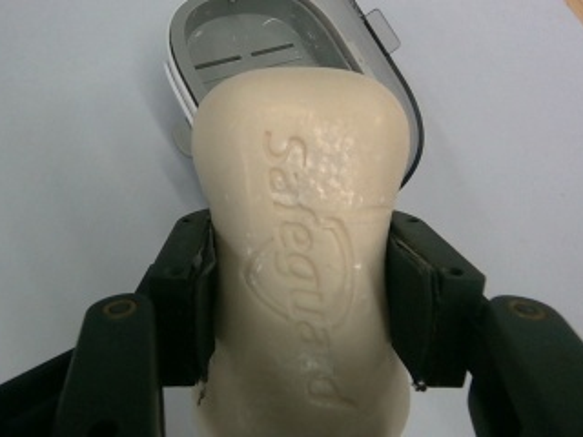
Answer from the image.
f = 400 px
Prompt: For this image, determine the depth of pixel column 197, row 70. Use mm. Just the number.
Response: 177

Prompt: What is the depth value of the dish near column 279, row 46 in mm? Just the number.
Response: 199

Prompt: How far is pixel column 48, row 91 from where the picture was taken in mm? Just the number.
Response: 208

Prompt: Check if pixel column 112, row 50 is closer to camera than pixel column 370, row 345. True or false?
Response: False

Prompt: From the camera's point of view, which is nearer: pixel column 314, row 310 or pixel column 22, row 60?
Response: pixel column 314, row 310

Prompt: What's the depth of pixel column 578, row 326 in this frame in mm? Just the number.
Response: 220

